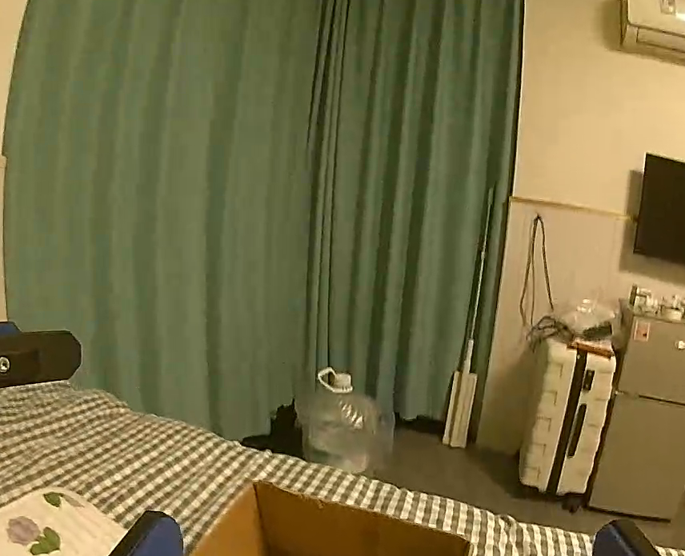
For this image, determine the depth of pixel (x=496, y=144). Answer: 2101 millimetres
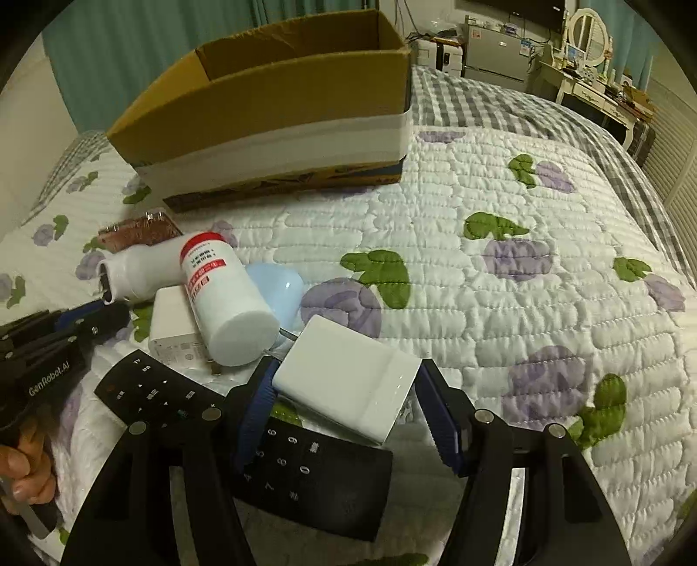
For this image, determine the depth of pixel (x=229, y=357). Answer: 118 millimetres
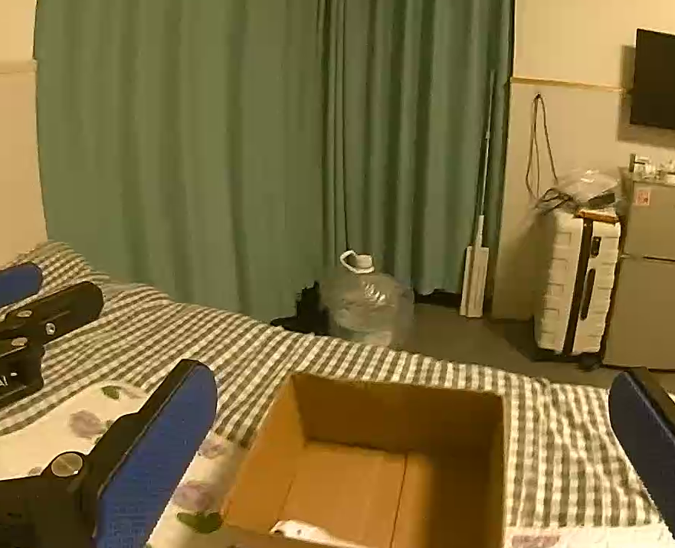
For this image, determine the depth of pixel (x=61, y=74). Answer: 974 millimetres
